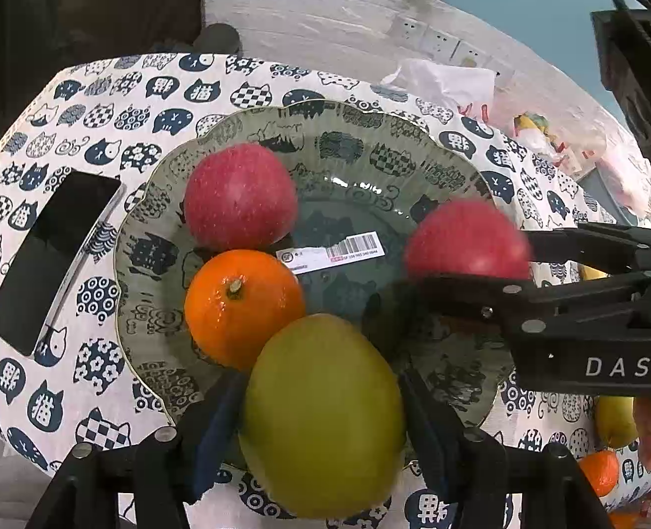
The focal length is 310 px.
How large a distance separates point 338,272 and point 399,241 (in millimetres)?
54

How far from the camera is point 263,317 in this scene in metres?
0.14

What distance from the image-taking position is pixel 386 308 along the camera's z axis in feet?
0.66

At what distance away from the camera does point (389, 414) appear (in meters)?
0.08

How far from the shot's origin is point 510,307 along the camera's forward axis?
0.291 ft

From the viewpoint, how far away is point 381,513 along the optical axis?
13.1cm

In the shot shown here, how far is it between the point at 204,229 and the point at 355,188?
5.17 inches

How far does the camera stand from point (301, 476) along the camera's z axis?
2.70 inches

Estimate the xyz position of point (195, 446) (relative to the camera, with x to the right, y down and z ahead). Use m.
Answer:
(-0.034, 0.047, 0.064)

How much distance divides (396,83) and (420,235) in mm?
621

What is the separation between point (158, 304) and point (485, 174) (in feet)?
0.96

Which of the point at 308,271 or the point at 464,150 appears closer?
the point at 308,271

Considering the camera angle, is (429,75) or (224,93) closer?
(224,93)

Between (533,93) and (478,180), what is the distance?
29.48 inches

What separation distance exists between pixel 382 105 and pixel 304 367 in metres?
0.27

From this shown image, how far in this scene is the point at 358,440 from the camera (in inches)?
2.81

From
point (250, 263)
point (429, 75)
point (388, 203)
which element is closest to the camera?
point (250, 263)

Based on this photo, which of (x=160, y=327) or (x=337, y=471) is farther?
(x=160, y=327)

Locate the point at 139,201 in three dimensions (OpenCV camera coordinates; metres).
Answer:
(-0.116, -0.042, 0.164)

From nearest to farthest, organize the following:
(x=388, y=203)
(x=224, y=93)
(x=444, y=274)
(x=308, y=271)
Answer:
(x=444, y=274) → (x=308, y=271) → (x=388, y=203) → (x=224, y=93)

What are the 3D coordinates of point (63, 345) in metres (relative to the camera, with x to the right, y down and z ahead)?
(-0.180, 0.050, 0.147)

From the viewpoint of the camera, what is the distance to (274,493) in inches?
2.86

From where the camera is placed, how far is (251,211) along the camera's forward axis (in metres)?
0.16
